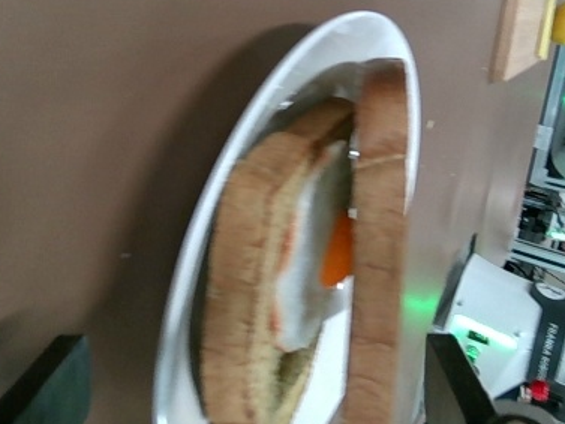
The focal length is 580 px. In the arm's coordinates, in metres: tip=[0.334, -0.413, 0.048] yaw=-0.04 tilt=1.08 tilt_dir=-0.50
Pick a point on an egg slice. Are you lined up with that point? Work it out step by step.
Egg slice: at (300, 300)
Where the gripper would land if lowered vertically: (120, 282)
Error right in the picture ≈ 0.051 m
Error up in the picture ≈ -0.034 m
Picture right, in the arm's axes = (cos(yaw), sin(yaw)) = (cos(-0.04), sin(-0.04)) = (0.999, -0.040)
Picture up, in the arm's axes = (-sin(yaw), cos(yaw)) = (0.040, 0.999)
Move = error right · picture right + error up · picture up = 0.051 · (0.999, -0.040) + (-0.034) · (0.040, 0.999) = (0.050, -0.036) m
New position = tip + move = (0.334, -0.413) + (0.050, -0.036) = (0.384, -0.449) m
Distance to move = √(0.050² + (-0.036)²) = 0.062 m
Lined up (within 0.02 m)? 0.062 ≥ 0.02, so no
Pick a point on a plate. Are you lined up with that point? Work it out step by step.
Plate: at (360, 39)
Where the gripper would land if lowered vertically: (120, 282)
Error right in the picture ≈ 0.131 m
Error up in the picture ≈ 0.045 m
Picture right, in the arm's axes = (cos(yaw), sin(yaw)) = (cos(-0.04), sin(-0.04)) = (0.999, -0.040)
Picture up, in the arm's axes = (-sin(yaw), cos(yaw)) = (0.040, 0.999)
Move = error right · picture right + error up · picture up = 0.131 · (0.999, -0.040) + 0.045 · (0.040, 0.999) = (0.133, 0.040) m
New position = tip + move = (0.334, -0.413) + (0.133, 0.040) = (0.467, -0.373) m
Distance to move = √(0.133² + 0.040²) = 0.139 m
Lined up (within 0.02 m)? 0.139 ≥ 0.02, so no
